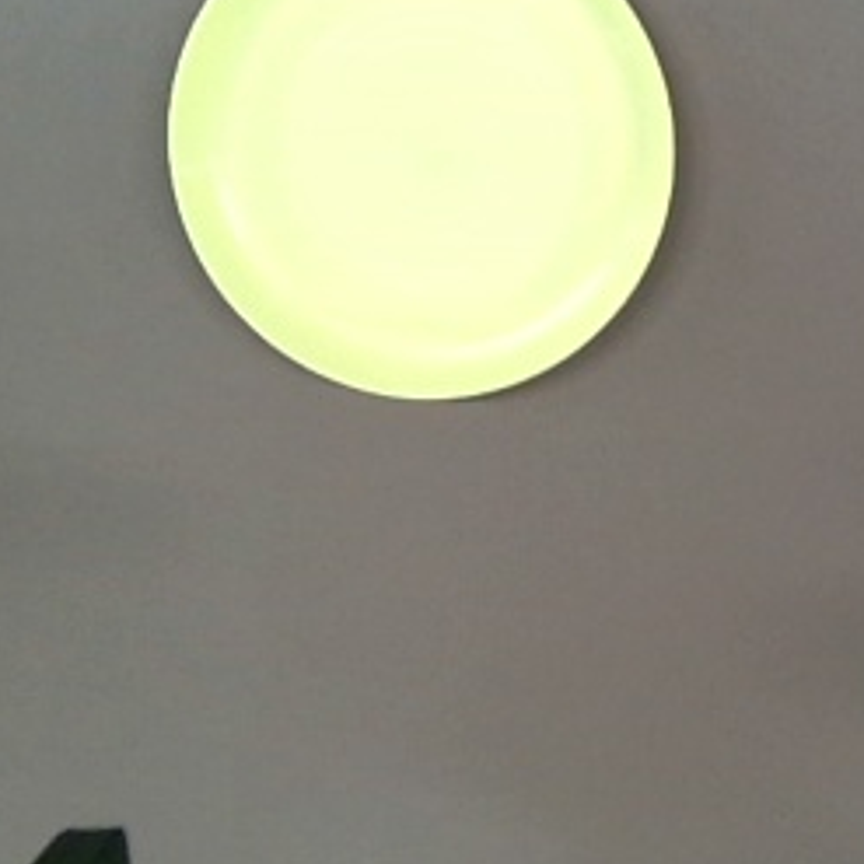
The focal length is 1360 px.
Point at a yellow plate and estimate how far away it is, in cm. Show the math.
Pixel: (421, 120)
Edges: (169, 143), (673, 143)
Apparent size = 673 - 169 = 504 px
Physical size ≈ 18.7 cm
Distance = focal length × physical size / apparent size = 1360 × 18.7 / 504 = 50.5 cm
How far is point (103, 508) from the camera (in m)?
0.548
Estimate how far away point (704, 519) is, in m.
0.545
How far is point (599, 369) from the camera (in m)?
0.532
